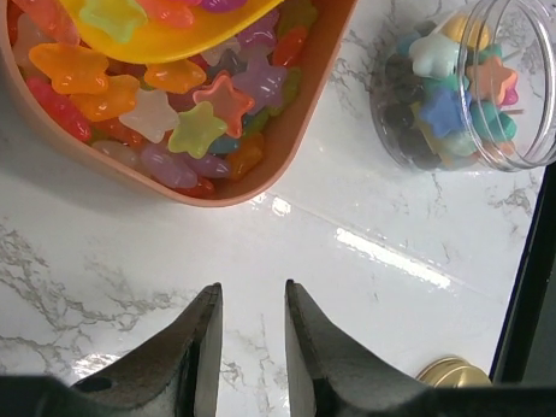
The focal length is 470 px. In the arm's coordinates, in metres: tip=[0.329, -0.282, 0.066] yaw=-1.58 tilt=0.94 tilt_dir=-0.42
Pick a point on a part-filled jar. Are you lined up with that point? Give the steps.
Part-filled jar: pixel (491, 78)
Spot straight below the gripper: (189, 275)
Gap right in the picture ≈ 0.140 m
Gap up in the picture ≈ 0.090 m
Picture right, in the arm's axes = (cos(yaw), sin(yaw)) = (cos(-1.58), sin(-1.58)) = (-0.009, -1.000)
Picture up, in the arm's axes = (-sin(yaw), cos(yaw)) = (1.000, -0.009)
Move = gap right × picture right + gap up × picture up = 0.140 × (-0.009, -1.000) + 0.090 × (1.000, -0.009) = (0.089, -0.141) m
New position = tip + move = (0.329, -0.282) + (0.089, -0.141) = (0.418, -0.423) m
Distance to move = √(0.089² + (-0.141)²) = 0.167 m
Lined up (within 0.02 m)? 0.167 ≥ 0.02, so no
